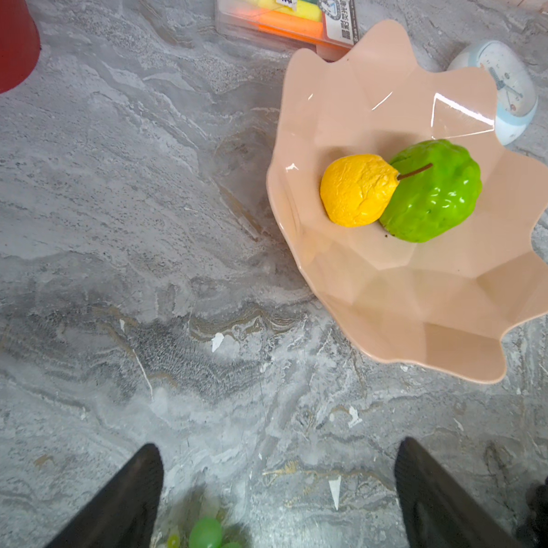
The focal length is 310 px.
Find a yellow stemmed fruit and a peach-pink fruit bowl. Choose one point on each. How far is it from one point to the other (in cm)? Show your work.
Yellow stemmed fruit: at (356, 190), depth ≈ 21.7 cm
Peach-pink fruit bowl: at (418, 308), depth ≈ 25.1 cm
Difference in the image plane ≈ 10.0 cm
Depth difference = 25.1 - 21.7 = 3.4 cm
Distance = sqrt(difference in the image plane^2 + depth difference^2) = sqrt(10.0^2 + 3.4^2) = 10.6 cm
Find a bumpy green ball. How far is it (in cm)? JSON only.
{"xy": [434, 190], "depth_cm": 22.0}
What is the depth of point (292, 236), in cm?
18.5
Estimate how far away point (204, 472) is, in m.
0.199
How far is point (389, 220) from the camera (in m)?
0.251
